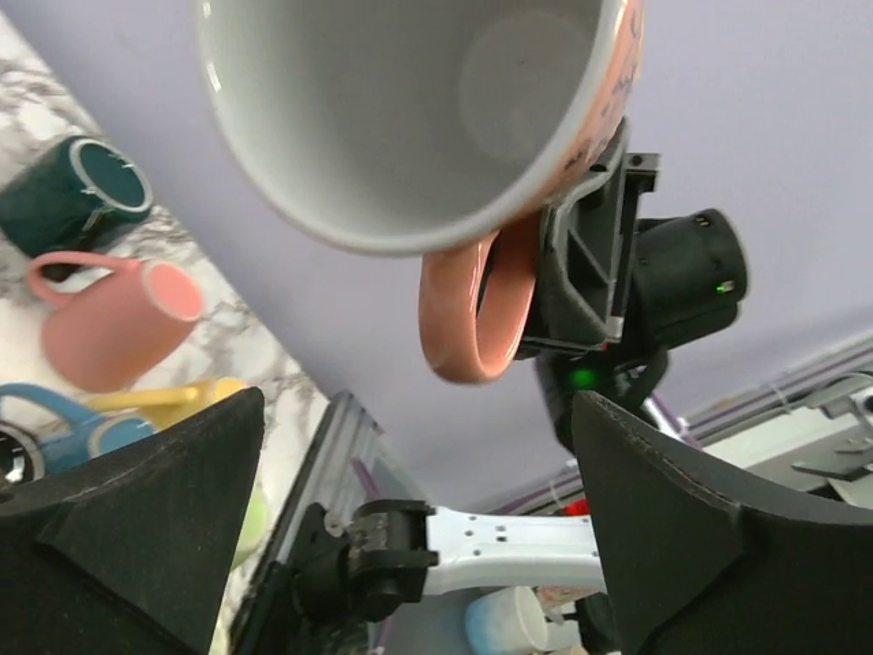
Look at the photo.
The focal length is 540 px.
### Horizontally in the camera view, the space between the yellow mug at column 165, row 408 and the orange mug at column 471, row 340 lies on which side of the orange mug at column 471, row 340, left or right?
Left

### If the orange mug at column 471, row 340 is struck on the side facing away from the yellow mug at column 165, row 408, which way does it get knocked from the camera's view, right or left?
Left

